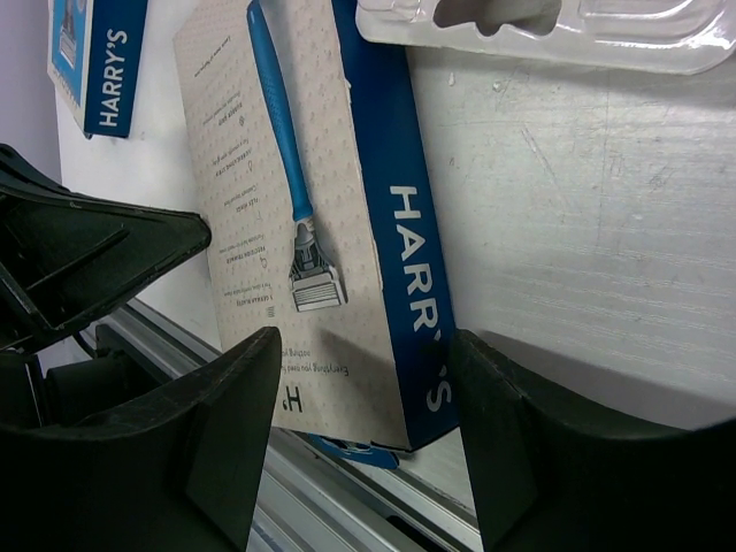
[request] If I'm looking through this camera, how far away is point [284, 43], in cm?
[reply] 15.6 cm
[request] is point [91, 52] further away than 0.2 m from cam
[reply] yes
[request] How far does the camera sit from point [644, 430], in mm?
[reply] 63 mm
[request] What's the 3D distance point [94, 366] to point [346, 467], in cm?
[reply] 28.2 cm
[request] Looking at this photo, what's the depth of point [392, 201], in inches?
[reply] 5.6 in
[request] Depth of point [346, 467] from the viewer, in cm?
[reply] 22.4 cm
